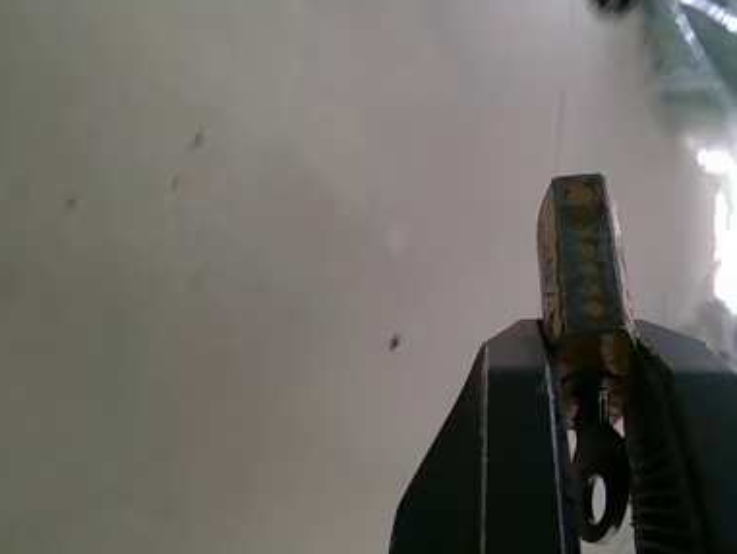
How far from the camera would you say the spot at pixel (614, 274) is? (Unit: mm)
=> 94 mm
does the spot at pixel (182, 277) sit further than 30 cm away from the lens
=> no
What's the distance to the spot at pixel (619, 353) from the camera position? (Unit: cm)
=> 8 cm
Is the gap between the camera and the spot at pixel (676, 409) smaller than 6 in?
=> yes
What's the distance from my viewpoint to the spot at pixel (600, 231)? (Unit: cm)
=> 10 cm
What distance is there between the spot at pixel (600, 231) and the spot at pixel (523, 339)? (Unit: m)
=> 0.02 m
